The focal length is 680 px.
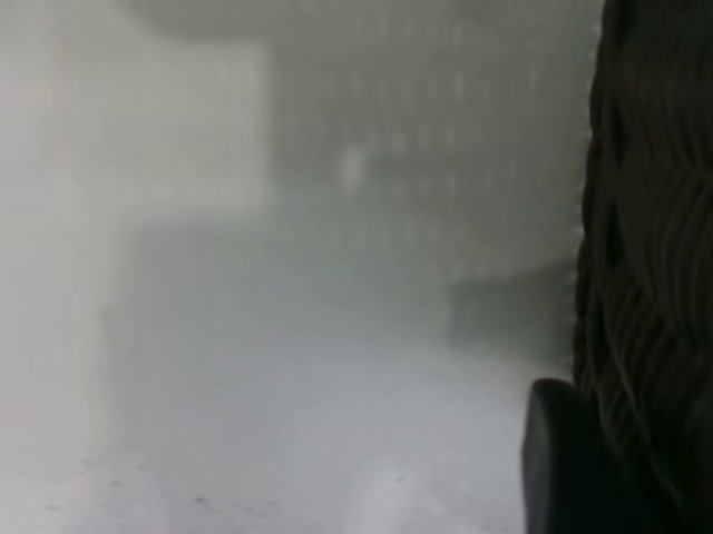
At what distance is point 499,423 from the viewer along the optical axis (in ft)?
0.615

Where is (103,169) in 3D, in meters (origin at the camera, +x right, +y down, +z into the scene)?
(-0.059, -0.024, 0.155)

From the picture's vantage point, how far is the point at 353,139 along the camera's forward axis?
0.160 meters

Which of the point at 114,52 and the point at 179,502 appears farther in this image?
the point at 179,502

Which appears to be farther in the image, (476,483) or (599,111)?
(476,483)

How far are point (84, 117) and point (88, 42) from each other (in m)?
0.016

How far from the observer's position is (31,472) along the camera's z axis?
0.173 m

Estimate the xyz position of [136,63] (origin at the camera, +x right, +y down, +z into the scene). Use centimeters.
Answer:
(-4.9, -4.6, 14.9)

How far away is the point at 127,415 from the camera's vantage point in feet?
0.565

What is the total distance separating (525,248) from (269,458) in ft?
0.284

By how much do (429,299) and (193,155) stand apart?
0.222 ft

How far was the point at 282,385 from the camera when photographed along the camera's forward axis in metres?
0.176

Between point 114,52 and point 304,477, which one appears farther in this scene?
point 304,477

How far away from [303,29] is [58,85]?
0.178ft

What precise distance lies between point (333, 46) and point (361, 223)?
0.135ft

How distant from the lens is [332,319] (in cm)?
17.3

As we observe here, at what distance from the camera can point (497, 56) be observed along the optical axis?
159 mm

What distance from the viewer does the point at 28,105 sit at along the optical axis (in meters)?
0.149

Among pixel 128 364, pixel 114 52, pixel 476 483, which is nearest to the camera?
pixel 114 52

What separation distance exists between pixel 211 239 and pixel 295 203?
0.072 ft

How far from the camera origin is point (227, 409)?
0.576ft

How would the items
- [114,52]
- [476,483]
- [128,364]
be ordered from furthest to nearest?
[476,483] → [128,364] → [114,52]

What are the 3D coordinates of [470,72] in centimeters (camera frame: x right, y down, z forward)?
(2.5, -4.7, 16.0)
